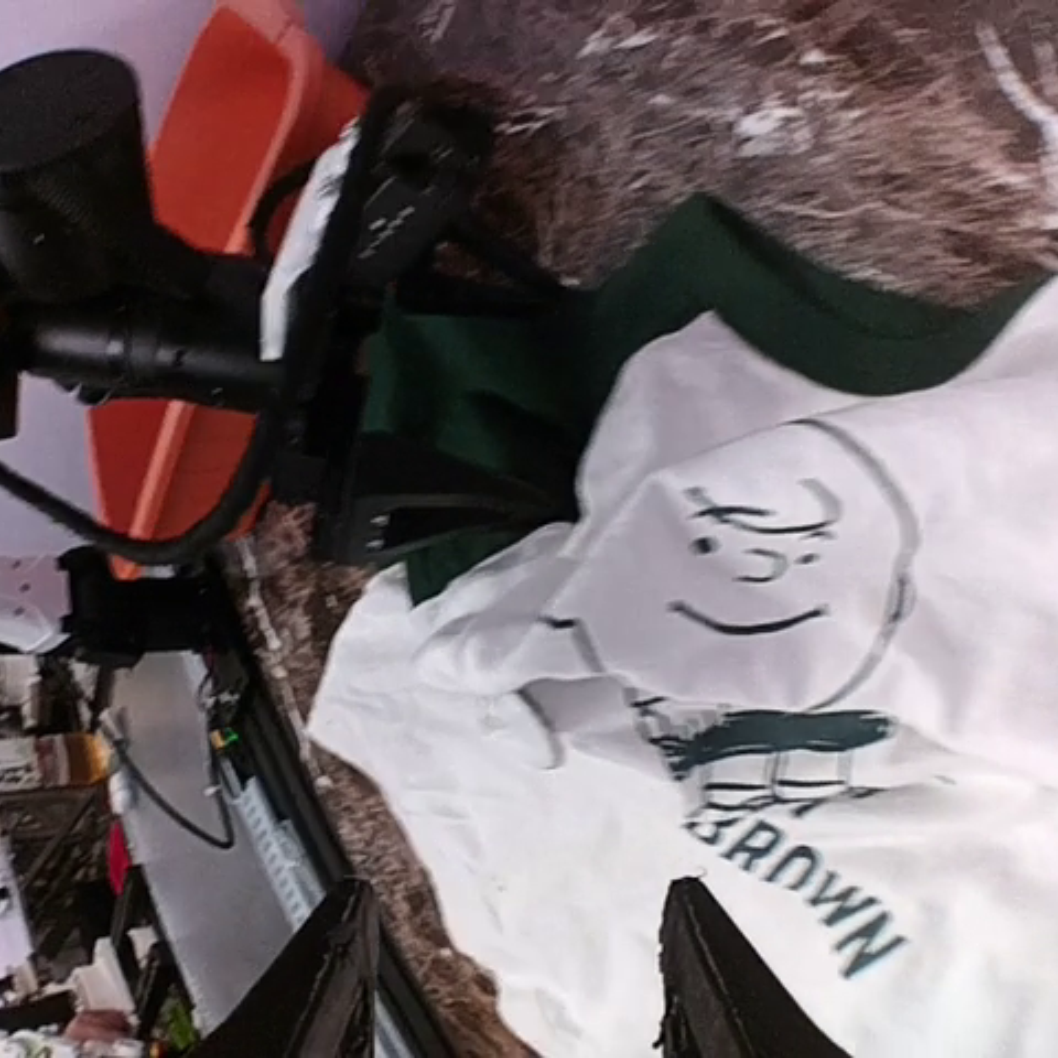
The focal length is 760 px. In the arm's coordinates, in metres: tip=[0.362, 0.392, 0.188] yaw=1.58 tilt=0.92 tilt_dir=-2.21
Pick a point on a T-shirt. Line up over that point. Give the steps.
T-shirt: pixel (882, 662)
Going straight down, the gripper lands at: (887, 728)
Offset right in the image: about 0.003 m
Offset up in the image: about 0.021 m
Image right, in the arm's axes = (cos(yaw), sin(yaw)) = (cos(1.58), sin(1.58)) = (-0.009, 1.000)
Image up, in the arm's axes = (-sin(yaw), cos(yaw)) = (-1.000, -0.009)
Move = offset right * image right + offset up * image up = 0.003 * (-0.009, 1.000) + 0.021 * (-1.000, -0.009) = (-0.021, 0.003) m
Goal = tip + move = (0.362, 0.392) + (-0.021, 0.003) = (0.341, 0.395) m
Distance to move = sqrt((-0.021)^2 + 0.003^2) = 0.021 m
Lined up before the move (within 0.02 m)? 0.021 >= 0.02, so no
